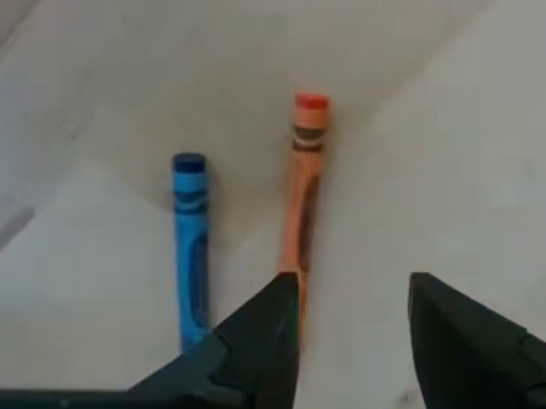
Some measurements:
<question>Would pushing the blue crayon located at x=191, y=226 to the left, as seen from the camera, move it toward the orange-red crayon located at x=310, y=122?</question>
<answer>no</answer>
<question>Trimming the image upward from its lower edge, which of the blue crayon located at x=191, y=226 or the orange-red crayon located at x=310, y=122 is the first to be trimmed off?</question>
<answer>the blue crayon</answer>
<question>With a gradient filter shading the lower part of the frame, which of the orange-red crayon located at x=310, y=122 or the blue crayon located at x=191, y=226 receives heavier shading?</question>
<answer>the blue crayon</answer>
